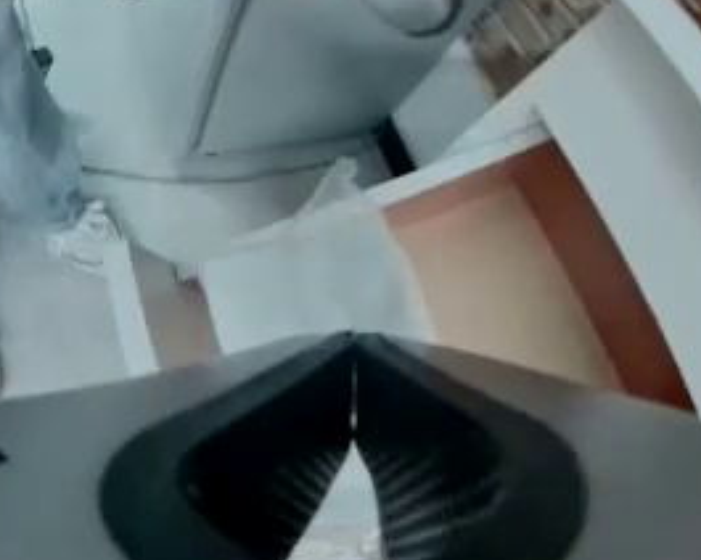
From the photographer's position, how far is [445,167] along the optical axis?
0.789 ft

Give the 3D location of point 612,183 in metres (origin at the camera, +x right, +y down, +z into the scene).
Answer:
(0.133, -0.041, 0.178)

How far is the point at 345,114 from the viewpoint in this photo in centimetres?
86.7

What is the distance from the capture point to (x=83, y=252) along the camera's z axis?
0.706m

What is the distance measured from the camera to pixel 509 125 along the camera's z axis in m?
0.233

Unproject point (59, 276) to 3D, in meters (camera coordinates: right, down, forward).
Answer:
(-0.562, 0.026, 0.704)

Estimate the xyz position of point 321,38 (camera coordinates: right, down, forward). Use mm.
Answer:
(-48, -370, 537)

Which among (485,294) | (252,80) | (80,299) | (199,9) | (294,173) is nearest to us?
(485,294)

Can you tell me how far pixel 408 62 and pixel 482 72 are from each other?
0.575ft

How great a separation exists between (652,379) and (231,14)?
59.3 centimetres

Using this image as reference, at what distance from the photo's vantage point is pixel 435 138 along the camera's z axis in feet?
3.183

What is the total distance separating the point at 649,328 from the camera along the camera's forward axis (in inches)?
11.44

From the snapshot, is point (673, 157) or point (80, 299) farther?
point (80, 299)

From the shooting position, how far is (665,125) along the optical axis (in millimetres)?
146

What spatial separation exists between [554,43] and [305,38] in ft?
1.591

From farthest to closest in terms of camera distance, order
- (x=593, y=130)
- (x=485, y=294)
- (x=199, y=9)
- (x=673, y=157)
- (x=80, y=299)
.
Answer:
(x=80, y=299)
(x=199, y=9)
(x=485, y=294)
(x=593, y=130)
(x=673, y=157)

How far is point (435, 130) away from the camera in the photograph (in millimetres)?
960

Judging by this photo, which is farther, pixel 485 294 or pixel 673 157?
pixel 485 294

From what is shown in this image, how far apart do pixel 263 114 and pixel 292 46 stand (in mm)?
196

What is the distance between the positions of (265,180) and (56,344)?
539mm

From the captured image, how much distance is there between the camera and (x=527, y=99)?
0.669ft

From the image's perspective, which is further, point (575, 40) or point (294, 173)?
point (294, 173)

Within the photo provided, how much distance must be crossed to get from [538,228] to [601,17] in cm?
21.2
